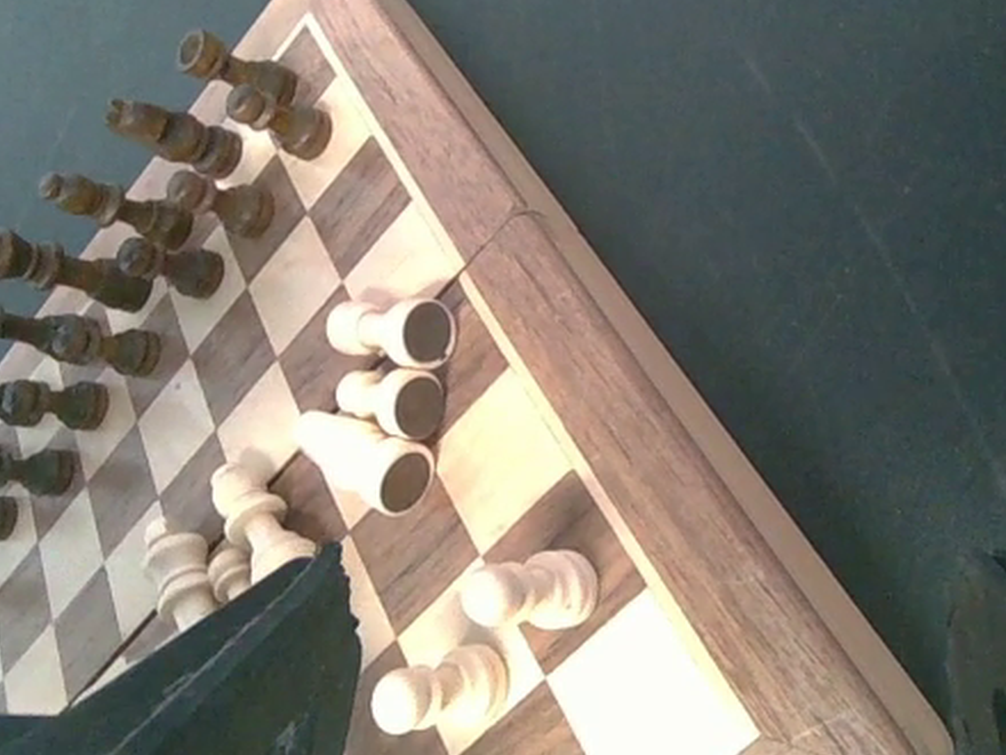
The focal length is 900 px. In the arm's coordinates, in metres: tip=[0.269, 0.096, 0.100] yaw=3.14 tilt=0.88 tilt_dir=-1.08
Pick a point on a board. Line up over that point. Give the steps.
Board: pixel (723, 698)
Going straight down, the gripper lands at: (895, 583)
Error right in the image ~ -0.026 m
Error up in the image ~ -0.020 m
Image right, in the arm's axes = (cos(yaw), sin(yaw)) = (cos(3.14), sin(3.14)) = (-1.000, 0.002)
Image up, in the arm's axes = (-sin(yaw), cos(yaw)) = (-0.002, -1.000)
Move = error right * image right + error up * image up = -0.026 * (-1.000, 0.002) + (-0.020) * (-0.002, -1.000) = (0.026, 0.020) m
Target = tip + move = (0.269, 0.096) + (0.026, 0.020) = (0.295, 0.116) m
Distance to move = sqrt(0.026**2 + 0.020**2) = 0.033 m
Lined up already (within 0.02 m)? 0.033 >= 0.02, so no
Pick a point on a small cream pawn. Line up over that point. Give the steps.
Small cream pawn: pixel (552, 591)
Going straight down, the gripper lands at: (895, 583)
Error right in the image ~ -0.056 m
Error up in the image ~ -0.001 m
Image right, in the arm's axes = (cos(yaw), sin(yaw)) = (cos(3.14), sin(3.14)) = (-1.000, 0.002)
Image up, in the arm's axes = (-sin(yaw), cos(yaw)) = (-0.002, -1.000)
Move = error right * image right + error up * image up = -0.056 * (-1.000, 0.002) + (-0.001) * (-0.002, -1.000) = (0.056, 0.001) m
Target = tip + move = (0.269, 0.096) + (0.056, 0.001) = (0.325, 0.097) m
Distance to move = sqrt(0.056**2 + 0.001**2) = 0.056 m
Lined up already (within 0.02 m)? 0.056 >= 0.02, so no
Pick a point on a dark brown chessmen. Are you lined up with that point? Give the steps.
Dark brown chessmen: pixel (174, 138)
Going straight down, the gripper lands at: (895, 583)
Error right in the image ~ -0.190 m
Error up in the image ~ 0.125 m
Image right, in the arm's axes = (cos(yaw), sin(yaw)) = (cos(3.14), sin(3.14)) = (-1.000, 0.002)
Image up, in the arm's axes = (-sin(yaw), cos(yaw)) = (-0.002, -1.000)
Move = error right * image right + error up * image up = -0.190 * (-1.000, 0.002) + 0.125 * (-0.002, -1.000) = (0.190, -0.125) m
Target = tip + move = (0.269, 0.096) + (0.190, -0.125) = (0.459, -0.029) m
Distance to move = sqrt(0.190**2 + (-0.125)**2) = 0.227 m
Lined up (within 0.02 m)? 0.227 >= 0.02, so no
